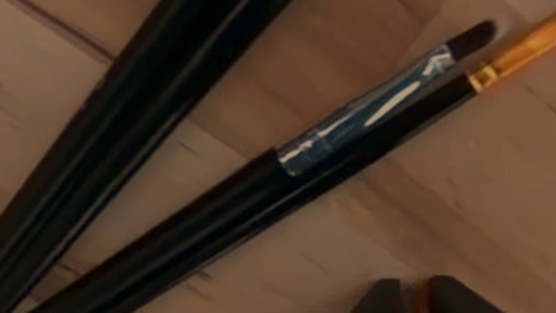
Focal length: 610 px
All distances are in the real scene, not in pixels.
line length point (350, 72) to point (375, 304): 1.4 inches
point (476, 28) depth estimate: 3.6 inches
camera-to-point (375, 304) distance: 3.5 inches
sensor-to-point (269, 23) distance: 3.6 inches
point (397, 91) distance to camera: 3.6 inches
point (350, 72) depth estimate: 3.7 inches
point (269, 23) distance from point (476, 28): 1.2 inches
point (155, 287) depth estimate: 4.2 inches
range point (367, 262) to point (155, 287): 1.4 inches
